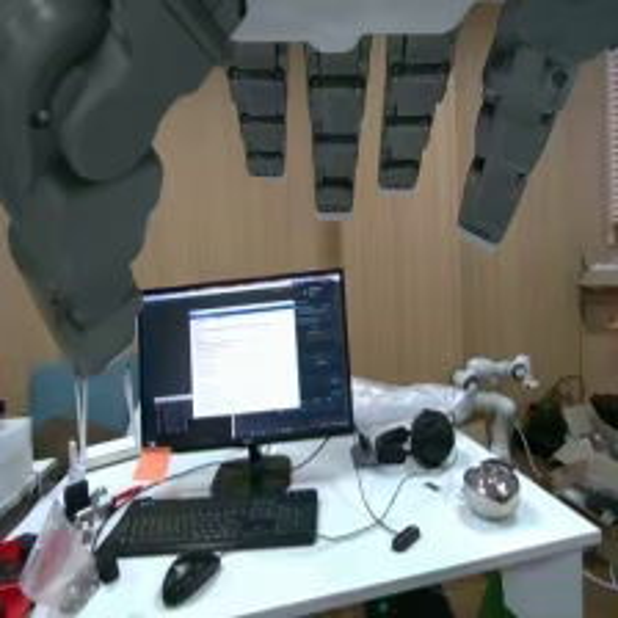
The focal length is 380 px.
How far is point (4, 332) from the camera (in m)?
2.31
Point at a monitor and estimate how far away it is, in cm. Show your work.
Location: (252, 362)
Endpoints: (141, 376), (347, 362)
Apparent size = sqrt((347 - 141)^2 + (376 - 362)^2) = 206 px
True size ≈ 53.0 cm
Depth = focal length * true size / apparent size = 380 * 53.0 / 206 = 97.8 cm
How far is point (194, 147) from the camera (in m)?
2.60
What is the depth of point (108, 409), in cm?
221.9
